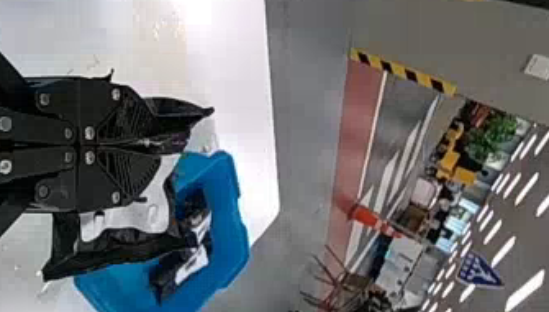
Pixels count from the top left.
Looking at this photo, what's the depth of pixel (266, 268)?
3.44 m
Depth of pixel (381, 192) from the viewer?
6.17 m
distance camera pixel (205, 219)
0.55 m
